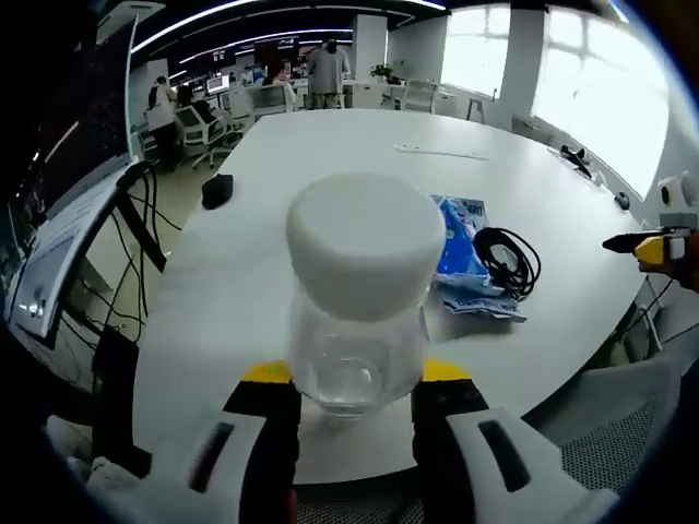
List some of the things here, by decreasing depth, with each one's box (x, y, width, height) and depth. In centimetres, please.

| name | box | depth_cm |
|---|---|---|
| green potted plant | [370, 63, 23, 19] | 269.3 |
| gray mesh office chair | [401, 80, 38, 34] | 252.3 |
| gray mesh office chair | [246, 84, 47, 38] | 191.0 |
| gray mesh office chair | [176, 106, 57, 62] | 183.7 |
| black computer mouse | [202, 175, 32, 35] | 33.6 |
| coiled black cable | [473, 227, 69, 73] | 23.4 |
| blue plastic packet | [431, 195, 71, 101] | 23.1 |

